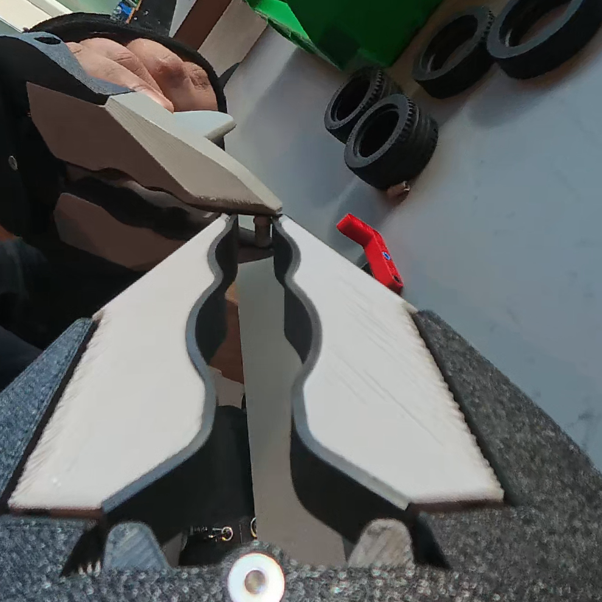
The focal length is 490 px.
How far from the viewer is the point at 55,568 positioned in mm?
56

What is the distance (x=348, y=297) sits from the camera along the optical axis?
0.10 m

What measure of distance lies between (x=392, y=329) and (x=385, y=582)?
4.8 centimetres

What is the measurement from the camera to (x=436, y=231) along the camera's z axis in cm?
21.5

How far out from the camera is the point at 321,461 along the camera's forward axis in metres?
0.07

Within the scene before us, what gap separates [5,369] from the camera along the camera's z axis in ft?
1.00

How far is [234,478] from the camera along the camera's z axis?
10.79 inches

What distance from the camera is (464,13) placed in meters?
0.24

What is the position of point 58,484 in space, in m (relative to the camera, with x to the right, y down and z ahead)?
(-0.032, 0.024, 0.065)

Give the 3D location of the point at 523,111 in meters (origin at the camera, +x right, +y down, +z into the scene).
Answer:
(0.090, -0.079, 0.204)

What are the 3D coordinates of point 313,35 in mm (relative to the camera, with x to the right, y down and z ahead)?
(7, -150, 266)

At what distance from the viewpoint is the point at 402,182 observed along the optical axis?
0.24 metres

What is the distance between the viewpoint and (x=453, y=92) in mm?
239
